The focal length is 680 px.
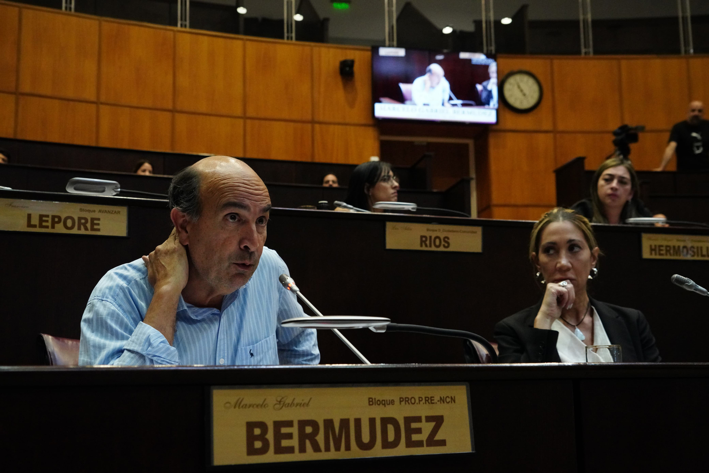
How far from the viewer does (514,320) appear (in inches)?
80.7

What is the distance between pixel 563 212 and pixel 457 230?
0.44 metres

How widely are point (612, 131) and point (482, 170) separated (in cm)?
159

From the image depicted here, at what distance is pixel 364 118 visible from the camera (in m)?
7.64

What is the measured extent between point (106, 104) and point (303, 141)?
2.05 metres

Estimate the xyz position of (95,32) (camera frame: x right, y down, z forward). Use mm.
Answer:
(-2593, -2045, 6836)

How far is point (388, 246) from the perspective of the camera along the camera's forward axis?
2479 mm

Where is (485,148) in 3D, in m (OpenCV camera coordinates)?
(1.51, -1.01, 7.85)

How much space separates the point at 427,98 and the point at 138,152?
3307 millimetres

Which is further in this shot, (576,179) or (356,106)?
(356,106)

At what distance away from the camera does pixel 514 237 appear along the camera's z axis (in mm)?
2635

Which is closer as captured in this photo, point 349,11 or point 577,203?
point 577,203

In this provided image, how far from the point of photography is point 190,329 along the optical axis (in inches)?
57.2

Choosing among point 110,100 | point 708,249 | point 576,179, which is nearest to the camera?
point 708,249

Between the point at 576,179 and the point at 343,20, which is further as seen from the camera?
the point at 343,20

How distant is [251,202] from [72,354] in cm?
53

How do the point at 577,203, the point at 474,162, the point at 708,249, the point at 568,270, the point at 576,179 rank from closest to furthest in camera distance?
the point at 568,270 < the point at 708,249 < the point at 577,203 < the point at 576,179 < the point at 474,162

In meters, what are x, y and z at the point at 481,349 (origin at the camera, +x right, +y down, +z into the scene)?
(0.36, 0.32, 1.91)

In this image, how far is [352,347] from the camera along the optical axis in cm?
131

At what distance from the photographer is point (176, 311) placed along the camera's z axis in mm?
1388

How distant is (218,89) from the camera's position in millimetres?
7230

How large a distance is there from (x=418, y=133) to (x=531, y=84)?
141 cm

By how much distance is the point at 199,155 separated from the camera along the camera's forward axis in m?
5.71
